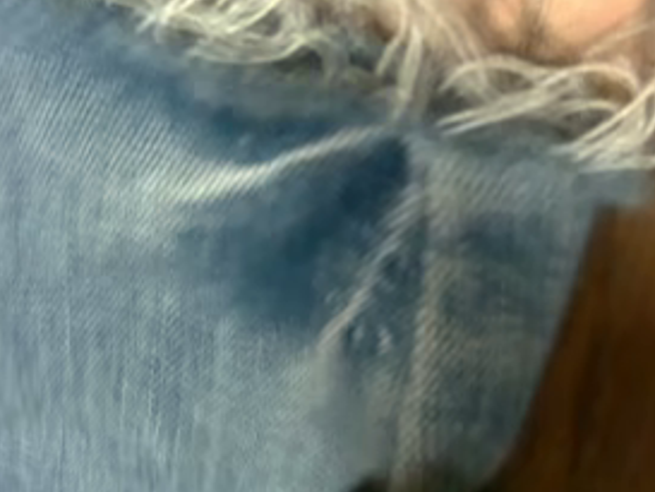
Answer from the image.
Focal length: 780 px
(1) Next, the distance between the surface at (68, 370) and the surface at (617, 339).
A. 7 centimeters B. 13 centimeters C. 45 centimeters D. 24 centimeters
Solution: A
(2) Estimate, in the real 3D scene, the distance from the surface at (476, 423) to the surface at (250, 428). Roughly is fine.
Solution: 3 centimeters
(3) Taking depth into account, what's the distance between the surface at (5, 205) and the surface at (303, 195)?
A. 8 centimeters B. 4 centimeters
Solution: B
